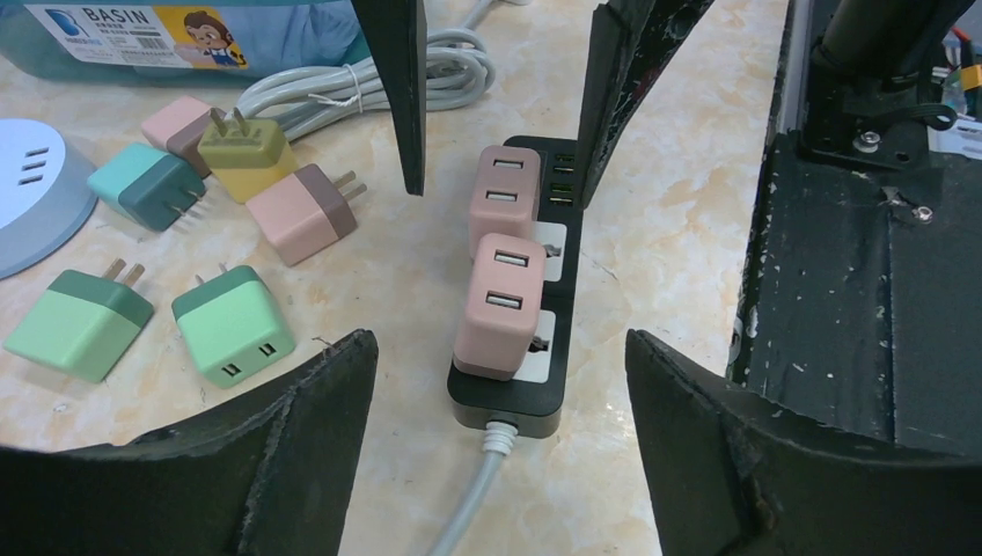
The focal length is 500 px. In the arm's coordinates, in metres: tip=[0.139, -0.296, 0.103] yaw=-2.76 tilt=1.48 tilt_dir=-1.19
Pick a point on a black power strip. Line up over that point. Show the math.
Black power strip: at (555, 238)
Spot straight below the gripper: (510, 413)
Error right in the picture ~ 0.024 m
Error up in the picture ~ 0.086 m
Picture right, in the arm's axes = (cos(yaw), sin(yaw)) = (cos(-2.76), sin(-2.76)) = (-0.928, -0.372)
Picture up, in the arm's axes = (-sin(yaw), cos(yaw)) = (0.372, -0.928)
Move = error right * picture right + error up * picture up = 0.024 * (-0.928, -0.372) + 0.086 * (0.372, -0.928) = (0.010, -0.089) m
Target = tip + move = (0.139, -0.296) + (0.010, -0.089) = (0.149, -0.385) m
Length of the move = sqrt(0.010**2 + (-0.089)**2) = 0.090 m
Lined up before the move (within 0.02 m)? 0.090 >= 0.02, so no
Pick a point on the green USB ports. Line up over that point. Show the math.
Green USB ports: at (562, 188)
Spot straight below the gripper: (510, 413)
Error right in the picture ~ 0.029 m
Error up in the picture ~ 0.119 m
Picture right, in the arm's axes = (cos(yaw), sin(yaw)) = (cos(-2.76), sin(-2.76)) = (-0.928, -0.372)
Picture up, in the arm's axes = (-sin(yaw), cos(yaw)) = (0.372, -0.928)
Move = error right * picture right + error up * picture up = 0.029 * (-0.928, -0.372) + 0.119 * (0.372, -0.928) = (0.017, -0.121) m
Target = tip + move = (0.139, -0.296) + (0.017, -0.121) = (0.156, -0.417) m
Length of the move = sqrt(0.017**2 + (-0.121)**2) = 0.122 m
Lined up before the move (within 0.02 m)? 0.122 >= 0.02, so no
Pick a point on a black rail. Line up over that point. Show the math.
Black rail: at (869, 266)
Spot straight below the gripper: (510, 413)
Error right in the picture ~ 0.189 m
Error up in the picture ~ 0.084 m
Picture right, in the arm's axes = (cos(yaw), sin(yaw)) = (cos(-2.76), sin(-2.76)) = (-0.928, -0.372)
Picture up, in the arm's axes = (-sin(yaw), cos(yaw)) = (0.372, -0.928)
Move = error right * picture right + error up * picture up = 0.189 * (-0.928, -0.372) + 0.084 * (0.372, -0.928) = (-0.144, -0.148) m
Target = tip + move = (0.139, -0.296) + (-0.144, -0.148) = (-0.005, -0.444) m
Length of the move = sqrt((-0.144)**2 + (-0.148)**2) = 0.206 m
Lined up before the move (within 0.02 m)? 0.206 >= 0.02, so no
